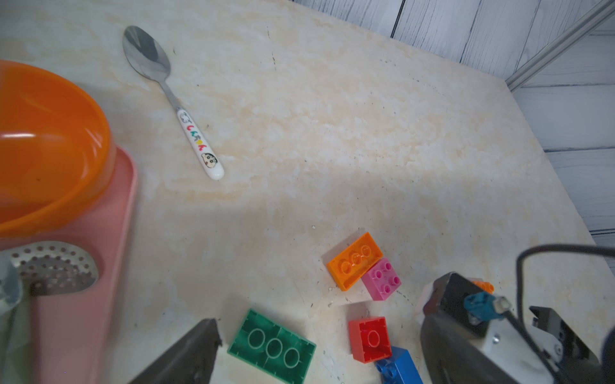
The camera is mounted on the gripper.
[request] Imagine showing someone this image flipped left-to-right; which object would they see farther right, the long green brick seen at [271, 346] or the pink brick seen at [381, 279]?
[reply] the long green brick
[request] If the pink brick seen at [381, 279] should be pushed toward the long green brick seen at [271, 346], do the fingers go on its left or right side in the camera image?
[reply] right
